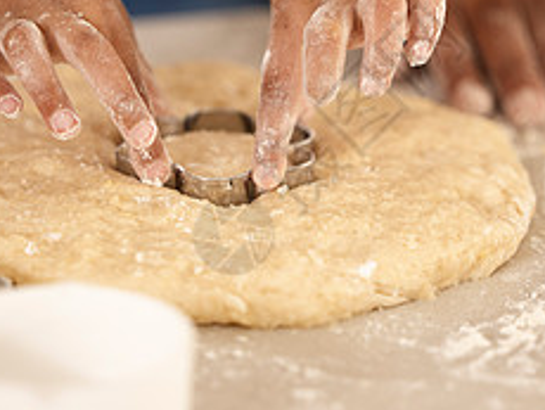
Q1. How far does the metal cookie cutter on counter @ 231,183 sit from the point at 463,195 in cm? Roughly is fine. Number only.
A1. 9

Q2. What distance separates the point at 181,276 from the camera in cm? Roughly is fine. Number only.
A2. 58

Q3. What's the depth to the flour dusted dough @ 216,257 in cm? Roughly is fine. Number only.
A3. 59

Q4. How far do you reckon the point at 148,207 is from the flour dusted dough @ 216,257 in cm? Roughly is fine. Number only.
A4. 4

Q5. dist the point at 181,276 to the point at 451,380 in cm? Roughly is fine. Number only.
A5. 10

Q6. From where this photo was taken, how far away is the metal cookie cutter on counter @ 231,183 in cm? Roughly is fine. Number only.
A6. 64

